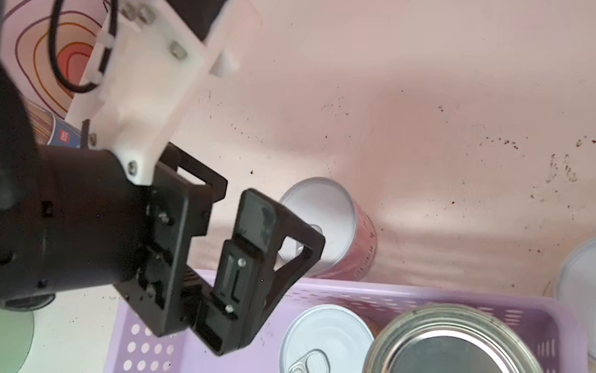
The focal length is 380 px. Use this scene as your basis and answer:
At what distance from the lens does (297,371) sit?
0.869 feet

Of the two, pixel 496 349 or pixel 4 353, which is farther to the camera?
pixel 4 353

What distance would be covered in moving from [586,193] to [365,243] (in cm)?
16.4

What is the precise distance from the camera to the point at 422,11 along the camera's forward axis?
411mm

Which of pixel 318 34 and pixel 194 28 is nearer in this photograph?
pixel 194 28

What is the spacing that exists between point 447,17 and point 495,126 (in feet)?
0.40

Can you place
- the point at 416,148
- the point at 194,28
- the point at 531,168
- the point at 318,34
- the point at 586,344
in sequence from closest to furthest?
the point at 194,28
the point at 586,344
the point at 531,168
the point at 416,148
the point at 318,34

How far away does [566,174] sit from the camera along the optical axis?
294 mm

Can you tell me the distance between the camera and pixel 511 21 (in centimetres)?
36.3

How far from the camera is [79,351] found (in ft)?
1.49

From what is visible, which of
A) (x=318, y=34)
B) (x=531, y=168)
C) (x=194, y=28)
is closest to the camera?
(x=194, y=28)

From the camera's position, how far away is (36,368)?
18.79 inches

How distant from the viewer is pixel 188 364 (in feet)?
1.23

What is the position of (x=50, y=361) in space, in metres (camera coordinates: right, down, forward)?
(-0.323, 0.213, 0.470)

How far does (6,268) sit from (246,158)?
12.58 inches

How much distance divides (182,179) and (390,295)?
0.15 metres

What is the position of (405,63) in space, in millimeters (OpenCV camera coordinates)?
(105, -109, 396)

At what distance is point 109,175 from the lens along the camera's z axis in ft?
0.53

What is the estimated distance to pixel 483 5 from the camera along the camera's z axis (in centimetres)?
38.2

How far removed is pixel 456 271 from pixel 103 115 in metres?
0.26

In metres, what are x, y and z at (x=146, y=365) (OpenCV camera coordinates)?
(-0.144, 0.158, 0.342)

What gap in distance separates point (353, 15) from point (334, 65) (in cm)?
5.8

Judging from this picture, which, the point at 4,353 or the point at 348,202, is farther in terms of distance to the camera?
the point at 4,353
